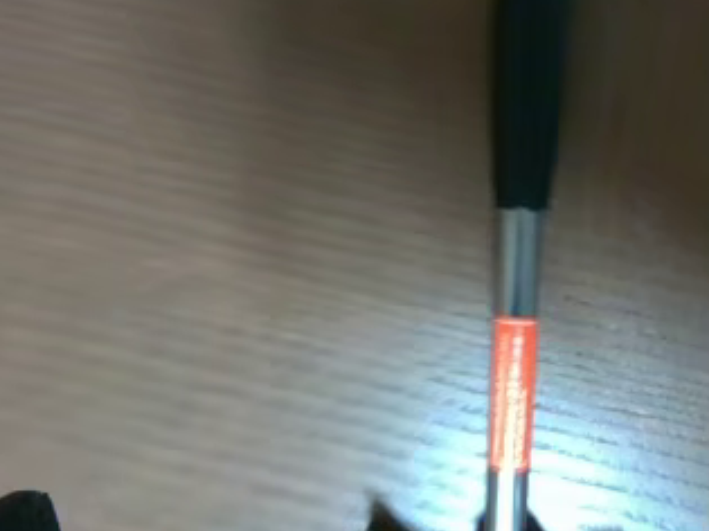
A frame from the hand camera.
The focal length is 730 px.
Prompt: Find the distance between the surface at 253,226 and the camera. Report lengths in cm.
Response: around 18.6 cm

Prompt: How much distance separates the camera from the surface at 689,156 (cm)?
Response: around 16.1 cm

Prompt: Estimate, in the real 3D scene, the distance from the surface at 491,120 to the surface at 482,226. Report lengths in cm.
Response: around 2.5 cm

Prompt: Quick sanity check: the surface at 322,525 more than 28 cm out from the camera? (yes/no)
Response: no

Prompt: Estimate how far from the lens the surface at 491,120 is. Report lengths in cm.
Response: around 16.6 cm

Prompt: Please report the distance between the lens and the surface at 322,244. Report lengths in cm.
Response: around 18.2 cm

